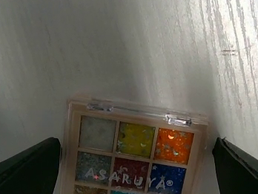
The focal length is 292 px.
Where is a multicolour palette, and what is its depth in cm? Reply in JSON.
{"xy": [130, 171], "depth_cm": 15.0}
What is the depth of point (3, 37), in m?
0.138
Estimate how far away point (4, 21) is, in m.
0.136
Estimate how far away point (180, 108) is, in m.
0.144
